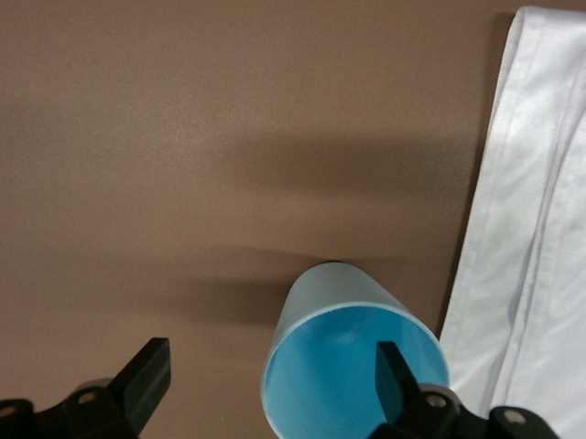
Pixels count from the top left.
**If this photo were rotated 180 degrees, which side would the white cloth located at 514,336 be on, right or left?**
left

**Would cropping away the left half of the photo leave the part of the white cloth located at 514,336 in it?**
yes

